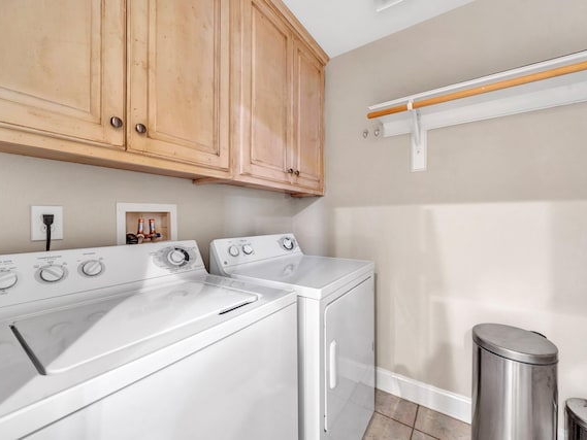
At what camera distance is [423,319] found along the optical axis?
164cm

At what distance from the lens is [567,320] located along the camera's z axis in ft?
4.04

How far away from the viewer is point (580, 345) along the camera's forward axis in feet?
3.96

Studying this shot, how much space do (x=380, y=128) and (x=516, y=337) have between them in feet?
4.75

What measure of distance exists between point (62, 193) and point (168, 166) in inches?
17.3

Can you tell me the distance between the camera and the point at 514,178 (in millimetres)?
1349

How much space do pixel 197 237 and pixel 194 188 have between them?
0.30 meters

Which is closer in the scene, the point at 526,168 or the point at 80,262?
the point at 80,262

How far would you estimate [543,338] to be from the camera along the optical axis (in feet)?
3.80

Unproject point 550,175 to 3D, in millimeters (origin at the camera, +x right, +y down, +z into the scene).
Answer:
(1358, -234, 1263)

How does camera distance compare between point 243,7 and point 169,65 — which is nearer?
point 169,65

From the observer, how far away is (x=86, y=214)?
3.76 ft

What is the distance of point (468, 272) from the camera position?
1490 mm

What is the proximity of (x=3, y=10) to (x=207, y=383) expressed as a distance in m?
1.11

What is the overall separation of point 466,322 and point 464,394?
455 millimetres

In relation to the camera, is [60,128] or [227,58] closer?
[60,128]

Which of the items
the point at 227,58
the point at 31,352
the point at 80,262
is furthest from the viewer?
the point at 227,58

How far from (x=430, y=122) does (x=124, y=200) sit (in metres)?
1.78

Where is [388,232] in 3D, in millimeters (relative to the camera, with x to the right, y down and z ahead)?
(683, 88, 1776)

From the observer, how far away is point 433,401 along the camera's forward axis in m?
1.60

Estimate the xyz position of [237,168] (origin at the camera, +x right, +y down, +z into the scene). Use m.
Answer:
(-0.28, -0.27, 1.32)

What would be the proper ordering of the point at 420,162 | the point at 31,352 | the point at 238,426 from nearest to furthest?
the point at 31,352, the point at 238,426, the point at 420,162

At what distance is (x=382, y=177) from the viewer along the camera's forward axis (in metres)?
1.79
